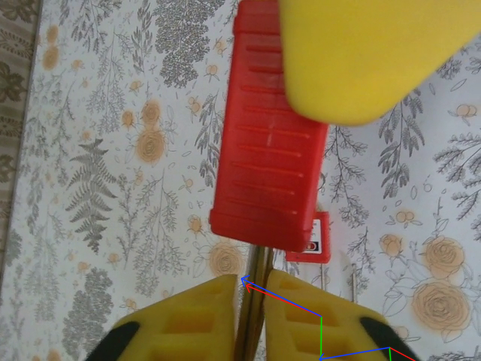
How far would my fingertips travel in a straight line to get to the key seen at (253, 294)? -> approx. 12 mm
